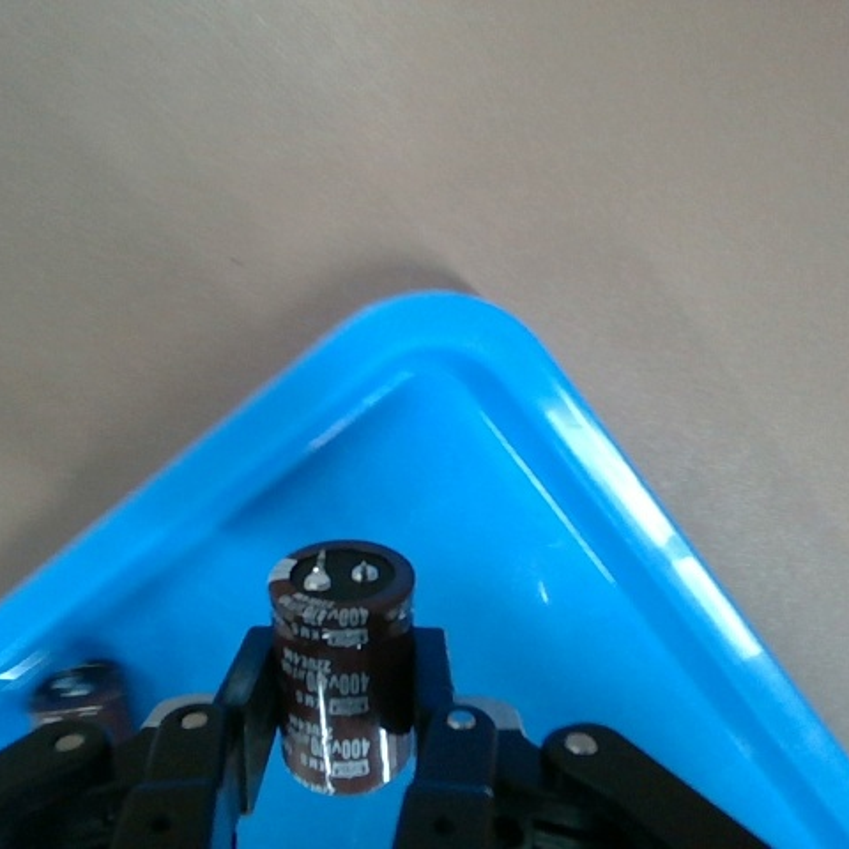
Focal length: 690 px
Can you estimate how wide the dark brown electrolytic capacitor actually is in metres? Answer in a sentence. The width across the dark brown electrolytic capacitor works out to 0.027 metres.
How long is the dark brown electrolytic capacitor please in metres? Answer in a sentence. In the real world, the longest dimension of the dark brown electrolytic capacitor is about 0.050 metres.
please estimate depth for the dark brown electrolytic capacitor
In metres, please. Answer in a sentence. Relative to the camera, the dark brown electrolytic capacitor sits at a depth of 0.128 metres.
